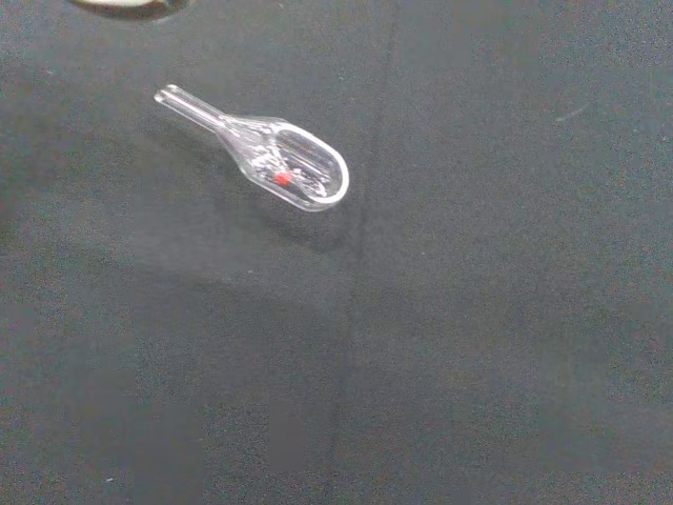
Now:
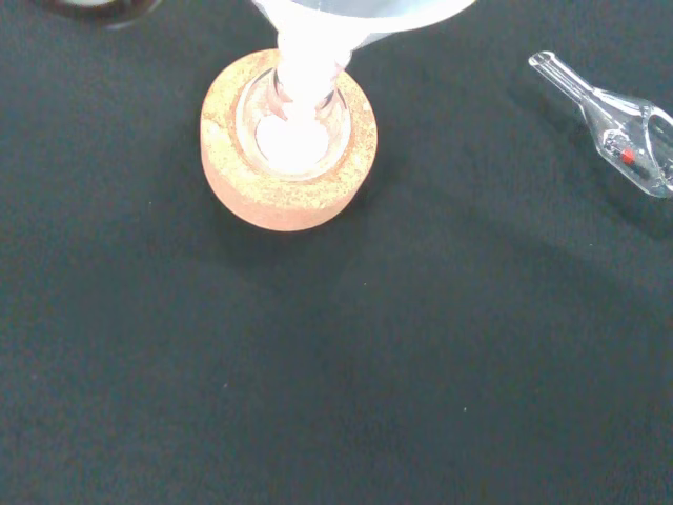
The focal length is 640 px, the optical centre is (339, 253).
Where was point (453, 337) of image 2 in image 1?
[92, 401]
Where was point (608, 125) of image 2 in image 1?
[252, 150]
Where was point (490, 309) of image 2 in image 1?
[137, 361]
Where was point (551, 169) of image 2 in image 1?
[200, 202]
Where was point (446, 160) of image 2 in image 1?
[73, 209]
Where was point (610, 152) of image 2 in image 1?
[261, 176]
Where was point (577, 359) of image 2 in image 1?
[245, 393]
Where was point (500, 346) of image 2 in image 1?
[151, 400]
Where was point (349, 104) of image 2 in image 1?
out of view
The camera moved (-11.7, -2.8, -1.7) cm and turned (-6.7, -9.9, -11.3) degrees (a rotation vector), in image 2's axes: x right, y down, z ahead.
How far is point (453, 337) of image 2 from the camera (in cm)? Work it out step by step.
Same point in image 1: (92, 401)
Lens distortion: small
Corrected for the turn = (92, 401) rotated by (6.7, 9.9, 11.3) degrees = (199, 282)
Disparity in x = 199 - 453 = -254 px
Pixels from centre = 199 - 339 = -140 px
Depth = (focal length * move right - pixels from centre * move ahead) / disparity = (640 * (-11.7) - (-140) * (-1.7)) / (-254) = (-7488 - 238) / (-254) = -7726 / (-254) = 30.4 cm
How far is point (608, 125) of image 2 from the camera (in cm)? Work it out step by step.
Same point in image 1: (252, 150)
Lens distortion: small
Corrected for the turn = (252, 150) rotated by (6.7, 9.9, 11.3) degrees = (391, 68)
Disparity in x = 391 - 608 = -217 px
Pixels from centre = 391 - 339 = 52 px
Depth = (focal length * move right - pixels from centre * move ahead) / disparity = (640 * (-11.7) - 52 * (-1.7)) / (-217) = (-7488 - (-88.4)) / (-217) = -7399.6 / (-217) = 34.1 cm
